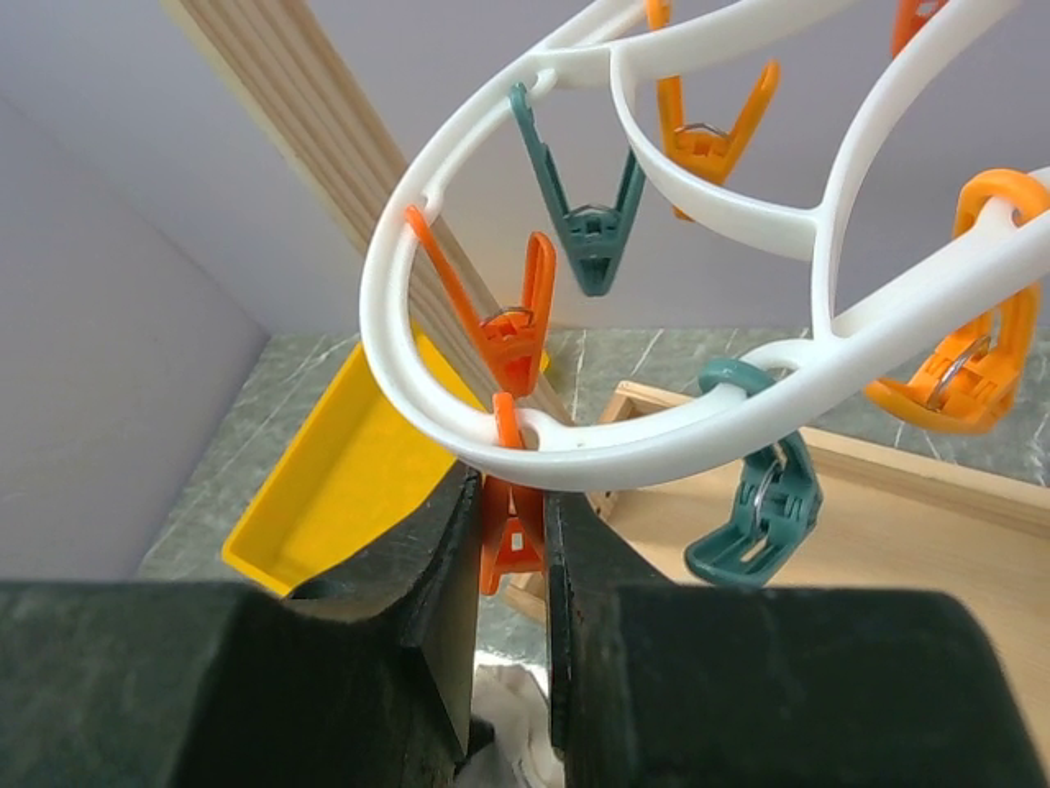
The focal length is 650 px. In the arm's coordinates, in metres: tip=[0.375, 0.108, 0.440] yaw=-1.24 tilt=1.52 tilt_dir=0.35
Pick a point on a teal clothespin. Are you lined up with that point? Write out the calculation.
Teal clothespin: pixel (593, 230)
Where the gripper would land, going straight down: (514, 471)
Offset right in the image ≈ 0.023 m
Offset up in the image ≈ 0.073 m
Image right, in the arm's axes = (cos(yaw), sin(yaw)) = (cos(-1.24), sin(-1.24)) = (0.325, -0.946)
Image up, in the arm's axes = (-sin(yaw), cos(yaw)) = (0.946, 0.325)
Move = offset right × image right + offset up × image up = 0.023 × (0.325, -0.946) + 0.073 × (0.946, 0.325) = (0.077, 0.002) m
Goal = tip + move = (0.375, 0.108) + (0.077, 0.002) = (0.452, 0.110) m
Distance to move = √(0.077² + 0.002²) = 0.077 m
Lined up (within 0.02 m)? 0.077 ≥ 0.02, so no
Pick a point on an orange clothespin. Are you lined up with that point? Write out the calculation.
Orange clothespin: pixel (509, 340)
Where the gripper would land, going straight down: (514, 471)
Offset right in the image ≈ -0.007 m
Offset up in the image ≈ 0.049 m
Image right, in the arm's axes = (cos(yaw), sin(yaw)) = (cos(-1.24), sin(-1.24)) = (0.325, -0.946)
Image up, in the arm's axes = (-sin(yaw), cos(yaw)) = (0.946, 0.325)
Move = offset right × image right + offset up × image up = -0.007 × (0.325, -0.946) + 0.049 × (0.946, 0.325) = (0.044, 0.023) m
Goal = tip + move = (0.375, 0.108) + (0.044, 0.023) = (0.419, 0.131) m
Distance to move = √(0.044² + 0.023²) = 0.050 m
Lined up (within 0.02 m)? 0.050 ≥ 0.02, so no
